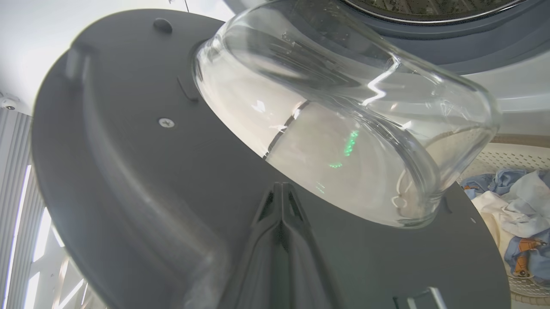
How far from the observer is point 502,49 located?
0.680 feet

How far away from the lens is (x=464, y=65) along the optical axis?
0.806 ft

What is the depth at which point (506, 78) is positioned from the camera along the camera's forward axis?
22.0cm

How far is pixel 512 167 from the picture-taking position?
36.9cm

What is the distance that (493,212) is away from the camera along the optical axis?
352 millimetres

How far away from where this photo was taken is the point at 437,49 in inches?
11.13
